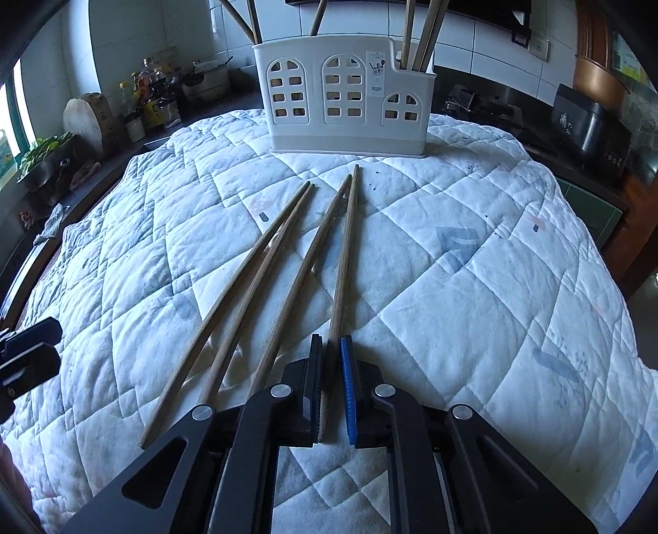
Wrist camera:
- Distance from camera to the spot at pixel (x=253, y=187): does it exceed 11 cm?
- Yes.
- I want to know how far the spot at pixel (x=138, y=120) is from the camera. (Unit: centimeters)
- 54.6 cm.
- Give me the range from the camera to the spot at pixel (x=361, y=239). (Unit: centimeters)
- 17.7 cm.
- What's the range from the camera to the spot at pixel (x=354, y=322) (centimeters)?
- 13.8 cm.
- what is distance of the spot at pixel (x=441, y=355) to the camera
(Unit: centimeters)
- 12.2 cm.
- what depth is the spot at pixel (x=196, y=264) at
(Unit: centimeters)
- 17.0 cm.
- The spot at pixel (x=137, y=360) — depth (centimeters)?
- 12.2 cm.
